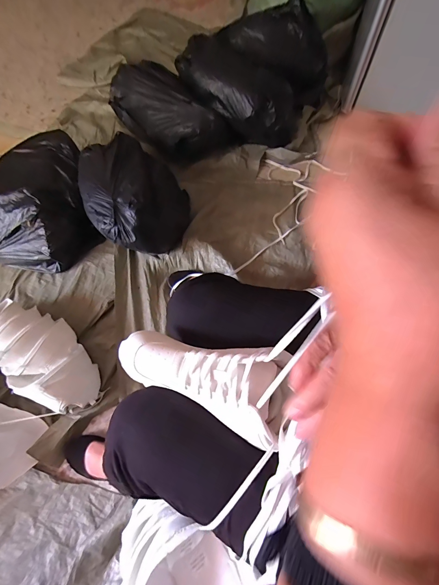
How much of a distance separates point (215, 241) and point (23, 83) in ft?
4.563

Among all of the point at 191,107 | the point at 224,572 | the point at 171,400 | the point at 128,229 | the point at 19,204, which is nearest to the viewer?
the point at 171,400

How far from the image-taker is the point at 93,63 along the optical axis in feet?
5.012

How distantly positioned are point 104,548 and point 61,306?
632mm

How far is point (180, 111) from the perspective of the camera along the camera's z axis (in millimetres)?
1050

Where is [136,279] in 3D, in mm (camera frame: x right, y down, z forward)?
(-273, -43, 940)

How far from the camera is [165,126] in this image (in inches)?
42.38

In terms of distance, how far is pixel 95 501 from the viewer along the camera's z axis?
71.0 cm

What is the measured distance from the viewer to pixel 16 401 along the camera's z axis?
78.1 cm

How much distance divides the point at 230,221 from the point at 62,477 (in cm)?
90.9

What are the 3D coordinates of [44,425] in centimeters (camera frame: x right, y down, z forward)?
(-46.1, 35.1, 75.3)

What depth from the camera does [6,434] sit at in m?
0.718

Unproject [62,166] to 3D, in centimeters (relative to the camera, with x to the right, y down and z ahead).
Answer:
(-52.7, -42.4, 96.3)

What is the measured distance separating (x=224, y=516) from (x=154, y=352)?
0.621 ft

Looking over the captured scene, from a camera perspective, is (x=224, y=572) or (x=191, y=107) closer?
(x=224, y=572)

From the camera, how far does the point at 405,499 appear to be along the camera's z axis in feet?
0.287

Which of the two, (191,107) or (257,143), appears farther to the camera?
(257,143)

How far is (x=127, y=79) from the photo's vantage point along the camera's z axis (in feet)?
3.716

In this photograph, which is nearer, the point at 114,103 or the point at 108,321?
the point at 108,321

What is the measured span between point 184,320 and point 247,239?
672mm

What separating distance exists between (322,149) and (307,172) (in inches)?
6.92

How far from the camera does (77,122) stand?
1.295 m

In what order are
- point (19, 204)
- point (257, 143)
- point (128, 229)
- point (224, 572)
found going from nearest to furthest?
1. point (224, 572)
2. point (128, 229)
3. point (19, 204)
4. point (257, 143)
